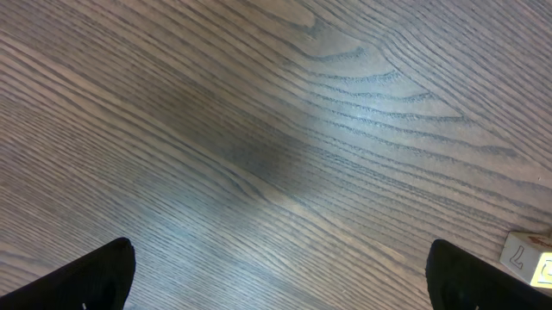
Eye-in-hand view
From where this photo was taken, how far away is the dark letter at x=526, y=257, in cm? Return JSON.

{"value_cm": 21.3}

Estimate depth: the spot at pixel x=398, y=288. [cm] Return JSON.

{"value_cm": 24.7}

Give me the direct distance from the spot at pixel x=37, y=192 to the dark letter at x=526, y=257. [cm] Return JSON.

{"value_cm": 39.0}

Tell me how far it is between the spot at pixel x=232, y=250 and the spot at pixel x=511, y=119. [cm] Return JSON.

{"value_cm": 24.4}

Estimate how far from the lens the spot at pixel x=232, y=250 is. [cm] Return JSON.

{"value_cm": 23.7}

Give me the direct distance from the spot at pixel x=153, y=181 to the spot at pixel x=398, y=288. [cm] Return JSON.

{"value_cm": 22.9}

